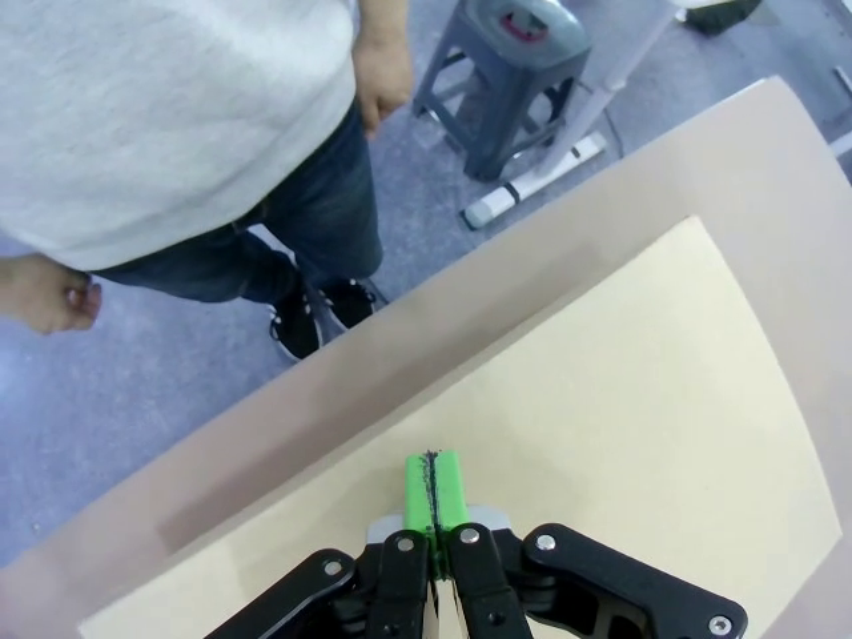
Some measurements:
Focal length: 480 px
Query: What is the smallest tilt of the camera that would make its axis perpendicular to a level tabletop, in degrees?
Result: 12
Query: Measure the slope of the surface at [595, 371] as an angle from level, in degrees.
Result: 1
